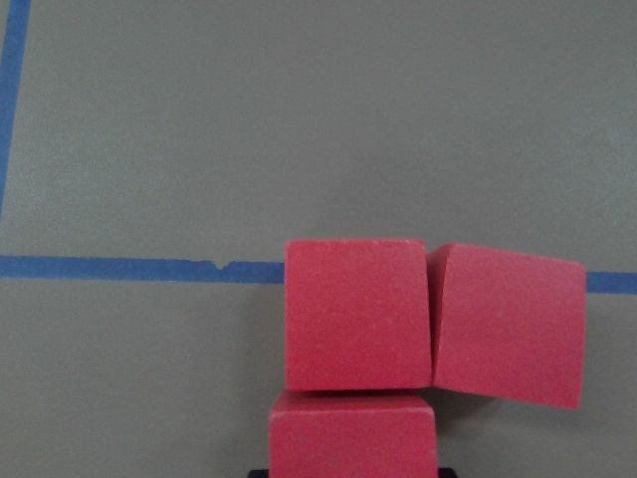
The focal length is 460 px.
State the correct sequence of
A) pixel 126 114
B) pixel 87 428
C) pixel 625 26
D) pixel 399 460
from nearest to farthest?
pixel 399 460
pixel 87 428
pixel 126 114
pixel 625 26

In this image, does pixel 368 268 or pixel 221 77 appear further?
pixel 221 77

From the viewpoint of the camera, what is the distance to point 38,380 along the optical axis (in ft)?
0.638

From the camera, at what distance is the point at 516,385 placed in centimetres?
15.7

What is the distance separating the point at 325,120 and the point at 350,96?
18 millimetres

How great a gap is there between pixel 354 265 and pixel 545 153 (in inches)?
4.93

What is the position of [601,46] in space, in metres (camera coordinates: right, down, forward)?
(0.144, -0.099, 0.233)

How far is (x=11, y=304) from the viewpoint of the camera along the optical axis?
19.9 cm

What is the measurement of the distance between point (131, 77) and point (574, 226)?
0.724 ft

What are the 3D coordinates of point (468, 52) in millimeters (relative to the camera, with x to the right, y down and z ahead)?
(74, -94, 229)

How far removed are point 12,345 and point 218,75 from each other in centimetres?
15.1

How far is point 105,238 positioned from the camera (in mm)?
206

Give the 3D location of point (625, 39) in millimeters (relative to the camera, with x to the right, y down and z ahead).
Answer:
(157, -103, 235)

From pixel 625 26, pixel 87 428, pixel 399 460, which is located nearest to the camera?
pixel 399 460

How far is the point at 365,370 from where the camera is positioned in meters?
0.155

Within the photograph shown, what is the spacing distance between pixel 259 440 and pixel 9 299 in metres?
0.124

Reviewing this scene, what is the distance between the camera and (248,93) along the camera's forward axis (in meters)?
0.220

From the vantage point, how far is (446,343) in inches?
6.23

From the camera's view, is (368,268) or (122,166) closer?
(368,268)

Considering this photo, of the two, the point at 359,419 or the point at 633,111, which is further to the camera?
the point at 633,111

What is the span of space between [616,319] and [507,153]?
9.1 cm

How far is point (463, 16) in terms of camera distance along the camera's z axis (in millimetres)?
233

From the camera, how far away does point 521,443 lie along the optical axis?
0.653 feet
